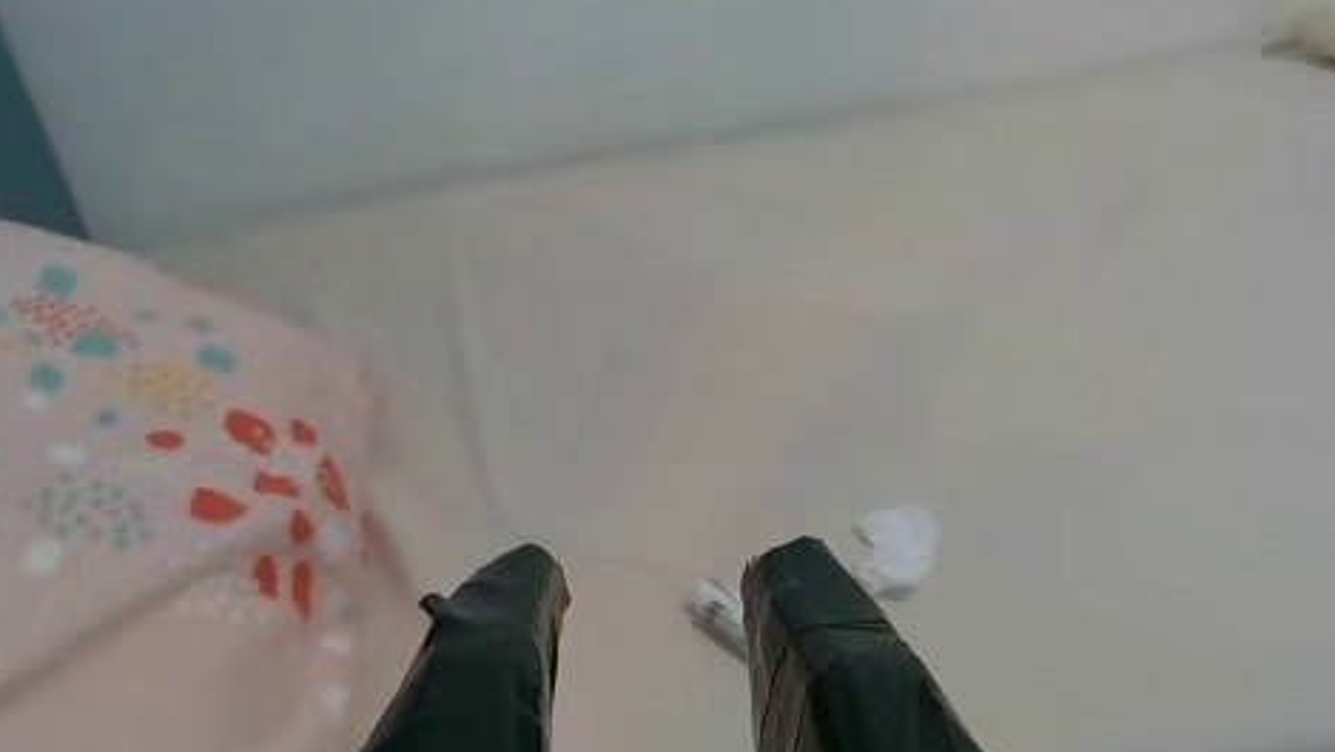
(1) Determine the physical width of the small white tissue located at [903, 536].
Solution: Looks like 3.7 centimeters.
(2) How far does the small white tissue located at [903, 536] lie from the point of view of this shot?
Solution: I'd estimate 63.7 centimeters.
